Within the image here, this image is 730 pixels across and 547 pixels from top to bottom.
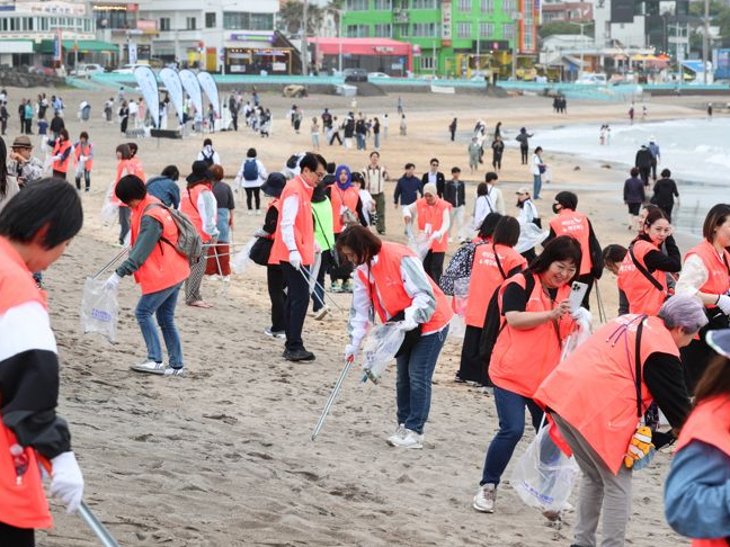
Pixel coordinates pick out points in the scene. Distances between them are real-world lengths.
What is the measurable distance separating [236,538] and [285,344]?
219 inches

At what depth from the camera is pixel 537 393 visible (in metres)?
5.70

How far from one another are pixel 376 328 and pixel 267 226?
15.3ft

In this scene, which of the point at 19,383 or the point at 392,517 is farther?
the point at 392,517

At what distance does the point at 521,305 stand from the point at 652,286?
2.95 metres

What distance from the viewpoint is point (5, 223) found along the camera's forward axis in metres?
3.74

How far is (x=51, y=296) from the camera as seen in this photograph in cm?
1260

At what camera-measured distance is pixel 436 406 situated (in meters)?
9.96

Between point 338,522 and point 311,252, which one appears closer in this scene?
point 338,522

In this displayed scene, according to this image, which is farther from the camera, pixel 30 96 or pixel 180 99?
pixel 30 96

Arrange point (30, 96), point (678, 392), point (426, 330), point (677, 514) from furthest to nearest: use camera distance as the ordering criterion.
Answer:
point (30, 96)
point (426, 330)
point (678, 392)
point (677, 514)

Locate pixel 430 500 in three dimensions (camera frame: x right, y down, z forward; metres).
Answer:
(0.40, 1.37, 7.31)

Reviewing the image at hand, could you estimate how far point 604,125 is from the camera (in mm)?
58794

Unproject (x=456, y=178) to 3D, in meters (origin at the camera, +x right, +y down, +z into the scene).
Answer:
(1.57, -1.63, 20.69)

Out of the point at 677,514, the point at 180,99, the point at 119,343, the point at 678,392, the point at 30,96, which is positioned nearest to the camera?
the point at 677,514

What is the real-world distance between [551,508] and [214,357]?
5.22 metres

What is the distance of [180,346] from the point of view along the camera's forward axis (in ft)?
34.1

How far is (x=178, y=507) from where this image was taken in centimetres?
623

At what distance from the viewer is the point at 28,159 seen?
11.4 metres

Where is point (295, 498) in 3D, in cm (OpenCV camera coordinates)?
(-39, 127, 684)

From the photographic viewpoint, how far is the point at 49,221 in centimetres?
374

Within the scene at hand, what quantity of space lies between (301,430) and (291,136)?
46277mm

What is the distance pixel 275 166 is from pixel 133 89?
3899 cm
